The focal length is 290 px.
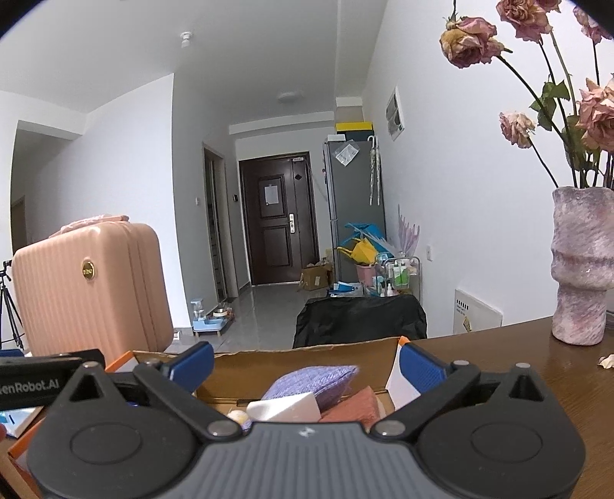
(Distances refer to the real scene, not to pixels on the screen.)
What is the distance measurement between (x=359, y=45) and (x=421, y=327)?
2.449 m

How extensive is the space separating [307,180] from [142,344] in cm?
437.8

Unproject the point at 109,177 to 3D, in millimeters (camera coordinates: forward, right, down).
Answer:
(2346, -2096, -1057)

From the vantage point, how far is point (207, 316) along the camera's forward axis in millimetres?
2796

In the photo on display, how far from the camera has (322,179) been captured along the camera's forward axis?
4.376 metres

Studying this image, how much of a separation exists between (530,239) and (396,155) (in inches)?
63.58

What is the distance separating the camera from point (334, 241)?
114.42 inches

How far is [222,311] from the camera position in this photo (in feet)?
9.662

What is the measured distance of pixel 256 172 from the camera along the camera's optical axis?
442.4cm

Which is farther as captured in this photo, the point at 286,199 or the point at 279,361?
the point at 286,199

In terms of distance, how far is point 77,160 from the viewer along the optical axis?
7.591 ft

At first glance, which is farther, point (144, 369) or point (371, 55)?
point (371, 55)

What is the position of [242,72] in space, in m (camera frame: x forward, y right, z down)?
(2.431, -0.701, -2.197)

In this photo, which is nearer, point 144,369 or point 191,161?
point 144,369

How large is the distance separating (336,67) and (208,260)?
8.540 ft

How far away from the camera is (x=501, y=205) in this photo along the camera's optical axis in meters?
0.803

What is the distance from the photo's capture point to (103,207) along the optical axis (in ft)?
7.894

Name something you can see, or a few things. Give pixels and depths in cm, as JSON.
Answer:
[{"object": "purple cloth", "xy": [311, 382], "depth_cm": 18.6}, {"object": "white sponge", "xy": [286, 409], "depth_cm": 15.4}, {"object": "pink cloth", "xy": [357, 405], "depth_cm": 14.3}]
